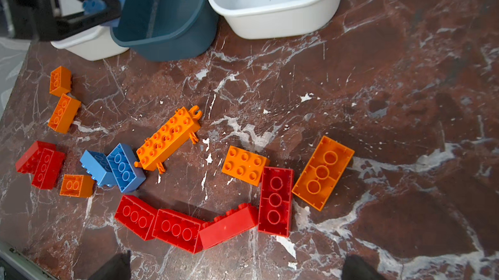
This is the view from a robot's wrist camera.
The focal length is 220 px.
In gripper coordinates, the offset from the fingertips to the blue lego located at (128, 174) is 5.7 in to the left, 3.6 in down and 7.7 in forward.
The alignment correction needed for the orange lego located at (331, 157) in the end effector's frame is 4.1 in to the right and 1.0 in down.
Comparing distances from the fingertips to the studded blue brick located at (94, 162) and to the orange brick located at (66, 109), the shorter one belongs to the studded blue brick.
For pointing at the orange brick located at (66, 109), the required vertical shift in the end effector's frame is down.
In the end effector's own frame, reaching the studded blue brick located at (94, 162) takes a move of 8.0 in to the left, 3.4 in down and 8.6 in forward.
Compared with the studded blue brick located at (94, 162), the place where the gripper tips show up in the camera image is lower.
